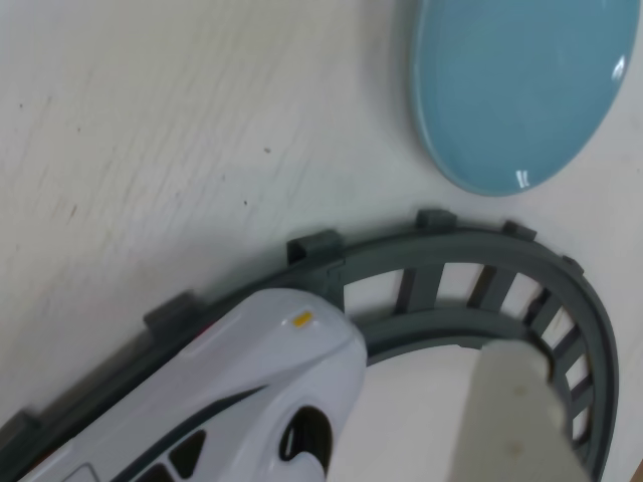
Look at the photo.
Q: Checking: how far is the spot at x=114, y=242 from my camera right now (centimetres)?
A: 7.9 cm
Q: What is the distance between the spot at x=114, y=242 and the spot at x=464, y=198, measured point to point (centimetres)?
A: 10.0 cm
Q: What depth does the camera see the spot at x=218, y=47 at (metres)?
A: 0.074 m
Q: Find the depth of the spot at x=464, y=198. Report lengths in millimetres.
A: 109 mm
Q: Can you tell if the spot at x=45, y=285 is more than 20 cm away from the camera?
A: No
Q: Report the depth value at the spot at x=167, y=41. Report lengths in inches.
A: 2.8 in
